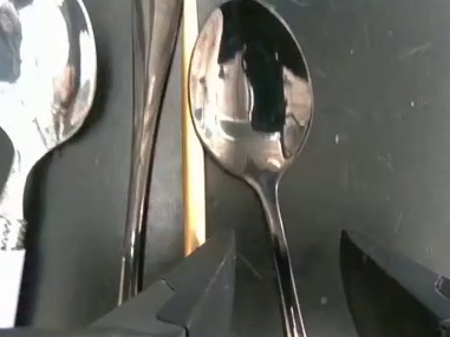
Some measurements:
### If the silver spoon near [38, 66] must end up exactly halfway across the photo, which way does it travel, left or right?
right

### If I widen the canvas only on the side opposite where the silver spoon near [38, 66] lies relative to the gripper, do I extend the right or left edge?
right

